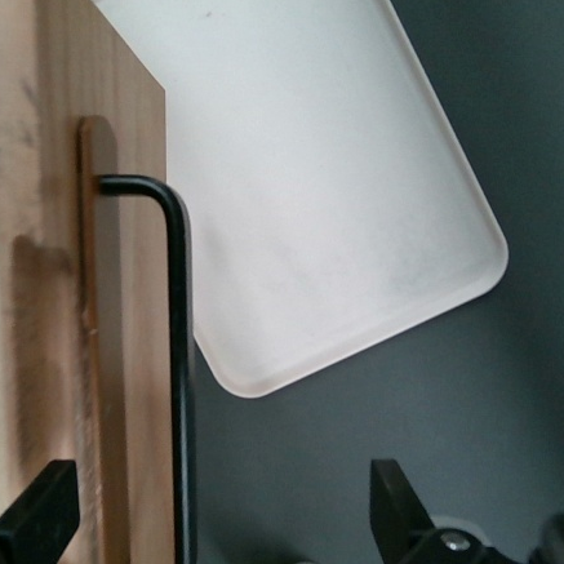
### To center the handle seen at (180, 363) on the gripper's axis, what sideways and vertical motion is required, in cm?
Left: 1.5 cm, up: 2.8 cm

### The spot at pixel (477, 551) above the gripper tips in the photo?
No

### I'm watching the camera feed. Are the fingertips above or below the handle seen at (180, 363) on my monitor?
Below

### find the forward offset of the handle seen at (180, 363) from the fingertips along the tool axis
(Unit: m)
0.022 m

